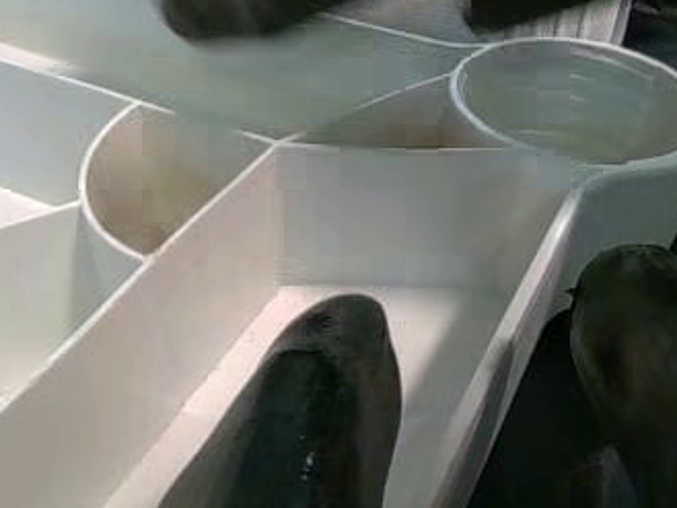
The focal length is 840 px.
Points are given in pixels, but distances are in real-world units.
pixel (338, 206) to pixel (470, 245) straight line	0.028 metres
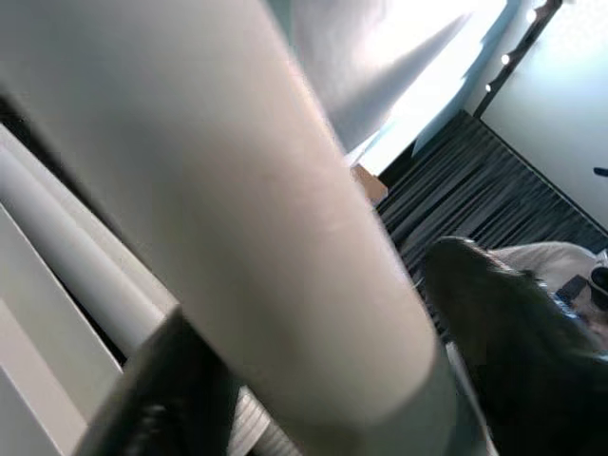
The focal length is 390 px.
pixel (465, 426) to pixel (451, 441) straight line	0.004 metres
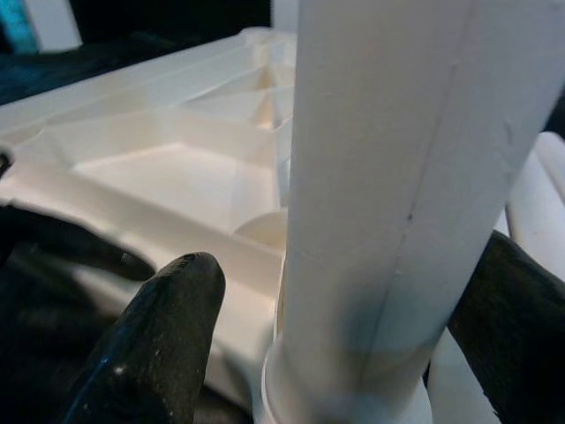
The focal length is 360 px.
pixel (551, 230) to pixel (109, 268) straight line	0.264 metres
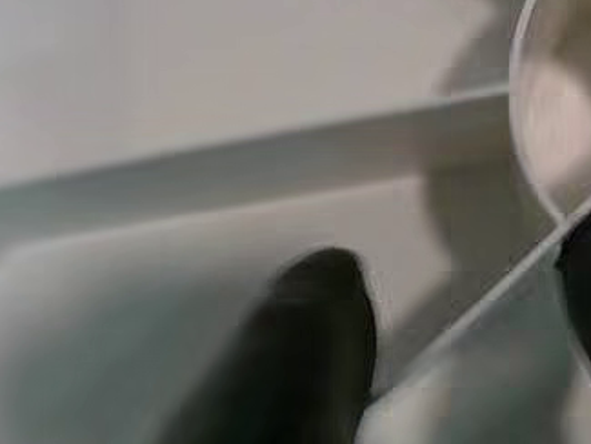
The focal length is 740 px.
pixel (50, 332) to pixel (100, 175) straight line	0.027 metres
